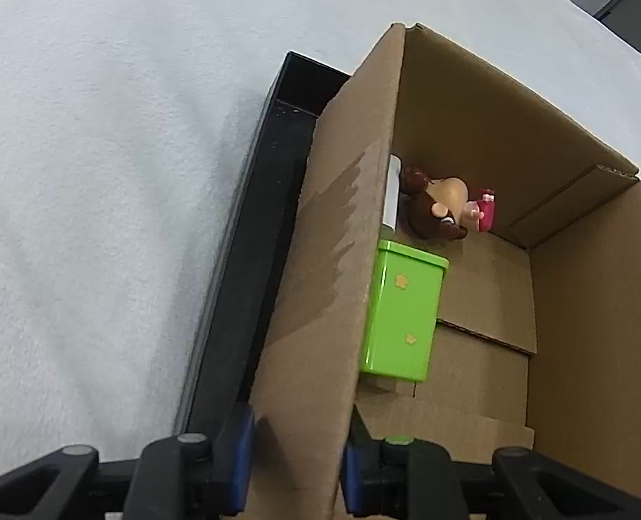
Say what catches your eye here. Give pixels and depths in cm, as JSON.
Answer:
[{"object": "figurine", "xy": [438, 210], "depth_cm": 26.0}, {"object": "cardboard box", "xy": [604, 329], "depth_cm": 24.4}, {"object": "green tin", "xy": [403, 315], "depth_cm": 20.0}]

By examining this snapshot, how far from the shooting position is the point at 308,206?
21.1 centimetres

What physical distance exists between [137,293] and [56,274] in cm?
3.7

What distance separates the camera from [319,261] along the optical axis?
17.5 cm

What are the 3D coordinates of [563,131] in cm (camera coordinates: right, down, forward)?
(12.2, -6.6, 23.8)

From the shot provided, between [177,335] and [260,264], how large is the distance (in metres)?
0.05

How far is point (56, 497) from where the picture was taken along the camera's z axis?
0.07m

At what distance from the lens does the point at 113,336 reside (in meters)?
0.20

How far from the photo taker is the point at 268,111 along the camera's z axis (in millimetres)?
269

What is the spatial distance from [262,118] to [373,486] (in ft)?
0.69

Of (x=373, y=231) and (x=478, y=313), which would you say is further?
(x=478, y=313)

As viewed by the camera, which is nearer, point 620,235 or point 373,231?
point 373,231

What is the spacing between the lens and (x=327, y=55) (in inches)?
13.12

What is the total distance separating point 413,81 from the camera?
23.2 centimetres

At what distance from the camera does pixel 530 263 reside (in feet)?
1.03

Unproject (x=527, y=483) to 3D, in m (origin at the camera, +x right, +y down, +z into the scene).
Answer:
(0.036, 0.037, 0.079)

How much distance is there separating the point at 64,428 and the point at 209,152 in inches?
5.95

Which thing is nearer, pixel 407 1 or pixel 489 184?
pixel 489 184
